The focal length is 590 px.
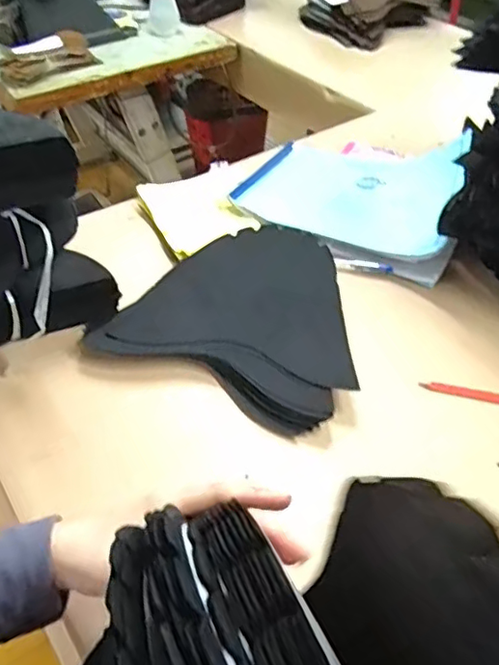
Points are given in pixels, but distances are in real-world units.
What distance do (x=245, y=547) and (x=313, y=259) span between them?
0.439m

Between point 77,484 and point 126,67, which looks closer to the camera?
point 77,484

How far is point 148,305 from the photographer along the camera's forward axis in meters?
0.639

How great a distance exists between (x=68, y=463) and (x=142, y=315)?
16.4 cm

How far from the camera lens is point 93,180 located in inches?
78.19

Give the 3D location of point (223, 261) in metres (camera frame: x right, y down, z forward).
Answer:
(-0.030, -0.082, 0.671)

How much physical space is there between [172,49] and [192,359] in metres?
1.012

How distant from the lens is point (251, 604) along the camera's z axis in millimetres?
253

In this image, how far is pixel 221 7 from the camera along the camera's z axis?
1.382 meters

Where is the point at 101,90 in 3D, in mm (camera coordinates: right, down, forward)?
(-309, -507, 1193)

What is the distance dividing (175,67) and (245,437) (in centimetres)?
98.5

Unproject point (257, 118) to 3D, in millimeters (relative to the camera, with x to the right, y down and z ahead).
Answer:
(24, -667, 1775)

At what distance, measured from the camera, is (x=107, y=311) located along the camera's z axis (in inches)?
25.89

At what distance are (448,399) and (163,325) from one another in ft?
0.977

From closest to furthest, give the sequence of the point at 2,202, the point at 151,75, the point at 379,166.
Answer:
the point at 2,202, the point at 379,166, the point at 151,75

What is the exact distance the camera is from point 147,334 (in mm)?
608

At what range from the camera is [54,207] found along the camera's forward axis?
22.58 inches

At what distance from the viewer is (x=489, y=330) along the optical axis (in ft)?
2.174

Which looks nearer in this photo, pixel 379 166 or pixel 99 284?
pixel 99 284

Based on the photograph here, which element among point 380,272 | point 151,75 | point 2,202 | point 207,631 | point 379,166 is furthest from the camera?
point 151,75

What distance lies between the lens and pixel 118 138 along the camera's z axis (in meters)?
1.847

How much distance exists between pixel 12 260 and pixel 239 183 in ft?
1.145
